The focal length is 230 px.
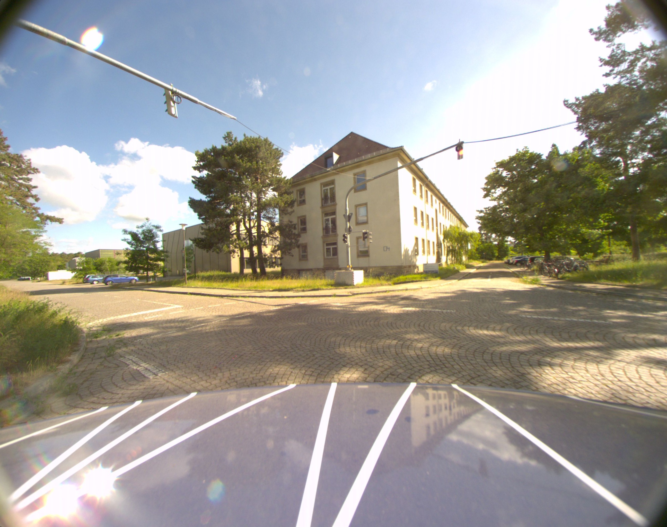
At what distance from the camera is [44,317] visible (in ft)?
19.1

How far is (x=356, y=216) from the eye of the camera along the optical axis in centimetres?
2515

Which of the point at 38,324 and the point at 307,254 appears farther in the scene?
the point at 307,254

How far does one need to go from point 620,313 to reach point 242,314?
1124 centimetres

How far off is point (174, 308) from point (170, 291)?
9175 millimetres

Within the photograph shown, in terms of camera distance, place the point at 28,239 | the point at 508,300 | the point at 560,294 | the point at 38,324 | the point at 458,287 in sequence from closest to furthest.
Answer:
1. the point at 38,324
2. the point at 508,300
3. the point at 560,294
4. the point at 458,287
5. the point at 28,239

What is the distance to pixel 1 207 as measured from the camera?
19861mm

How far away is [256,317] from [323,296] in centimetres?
536

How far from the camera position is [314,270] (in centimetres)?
2872

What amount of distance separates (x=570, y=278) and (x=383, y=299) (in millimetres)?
12927

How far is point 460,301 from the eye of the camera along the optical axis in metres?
8.99

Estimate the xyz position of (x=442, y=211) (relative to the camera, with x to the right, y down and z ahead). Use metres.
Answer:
(18.61, -9.46, 40.61)

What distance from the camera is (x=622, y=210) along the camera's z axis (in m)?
11.0

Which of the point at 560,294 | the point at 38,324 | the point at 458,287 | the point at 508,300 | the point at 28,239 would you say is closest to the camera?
the point at 38,324

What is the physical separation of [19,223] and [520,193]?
150 feet

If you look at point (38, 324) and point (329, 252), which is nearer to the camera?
point (38, 324)

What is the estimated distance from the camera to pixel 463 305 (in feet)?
27.0

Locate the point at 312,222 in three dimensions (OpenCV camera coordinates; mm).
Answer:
(-2801, -5375, 28738)

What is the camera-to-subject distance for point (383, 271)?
23605 millimetres

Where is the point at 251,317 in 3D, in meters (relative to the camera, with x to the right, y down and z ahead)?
(-2.74, 1.69, 7.69)

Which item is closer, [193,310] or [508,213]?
[193,310]

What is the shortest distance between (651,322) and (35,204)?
54.9 metres

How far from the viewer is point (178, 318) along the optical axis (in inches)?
312
